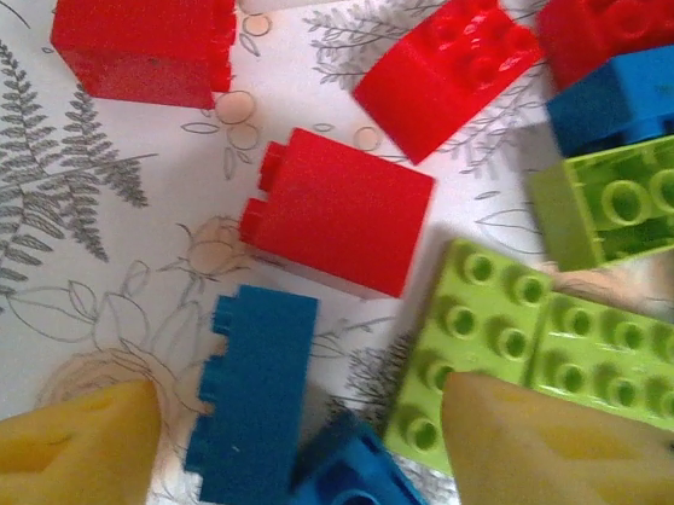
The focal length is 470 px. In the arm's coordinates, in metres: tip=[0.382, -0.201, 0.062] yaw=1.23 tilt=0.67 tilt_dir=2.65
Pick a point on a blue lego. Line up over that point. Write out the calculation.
Blue lego: pixel (243, 447)
Going straight down, the gripper lands at: (294, 392)
Gap right in the image ≈ -0.011 m
Gap up in the image ≈ -0.011 m
Image right, in the arm's axes = (cos(yaw), sin(yaw)) = (cos(1.23), sin(1.23)) = (0.334, 0.942)
Image up, in the arm's axes = (-sin(yaw), cos(yaw)) = (-0.942, 0.334)
Move = gap right × image right + gap up × image up = -0.011 × (0.334, 0.942) + (-0.011) × (-0.942, 0.334) = (0.007, -0.014) m
Goal = tip + move = (0.382, -0.201) + (0.007, -0.014) = (0.389, -0.215) m
Length of the move = √(0.007² + (-0.014)²) = 0.016 m
Lined up already (within 0.02 m)? 0.016 < 0.02, so yes
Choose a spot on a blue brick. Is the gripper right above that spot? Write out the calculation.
Blue brick: pixel (348, 477)
Going straight down, the gripper lands at: (294, 392)
Gap right in the image ≈ 0.016 m
Gap up in the image ≈ -0.023 m
Image right, in the arm's axes = (cos(yaw), sin(yaw)) = (cos(1.23), sin(1.23)) = (0.334, 0.942)
Image up, in the arm's axes = (-sin(yaw), cos(yaw)) = (-0.942, 0.334)
Move = gap right × image right + gap up × image up = 0.016 × (0.334, 0.942) + (-0.023) × (-0.942, 0.334) = (0.027, 0.007) m
Goal = tip + move = (0.382, -0.201) + (0.027, 0.007) = (0.409, -0.194) m
Length of the move = √(0.027² + 0.007²) = 0.028 m
Lined up (within 0.02 m)? 0.028 ≥ 0.02, so no
